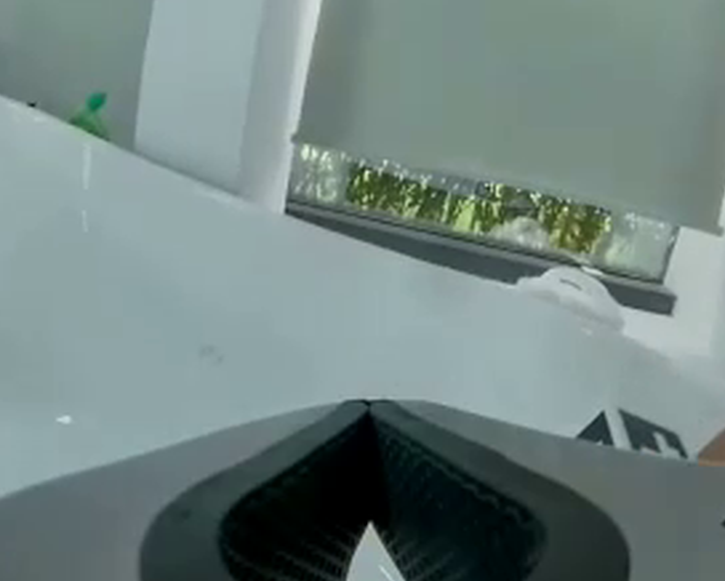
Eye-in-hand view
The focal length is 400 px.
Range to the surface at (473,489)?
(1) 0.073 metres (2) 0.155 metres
1

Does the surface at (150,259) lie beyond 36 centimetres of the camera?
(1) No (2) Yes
2

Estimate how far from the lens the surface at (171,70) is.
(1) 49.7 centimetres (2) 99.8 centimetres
1

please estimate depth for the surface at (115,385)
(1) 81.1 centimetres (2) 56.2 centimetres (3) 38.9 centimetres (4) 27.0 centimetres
2

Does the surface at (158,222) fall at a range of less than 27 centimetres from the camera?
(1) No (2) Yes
1

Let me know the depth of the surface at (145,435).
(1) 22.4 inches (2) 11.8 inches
1

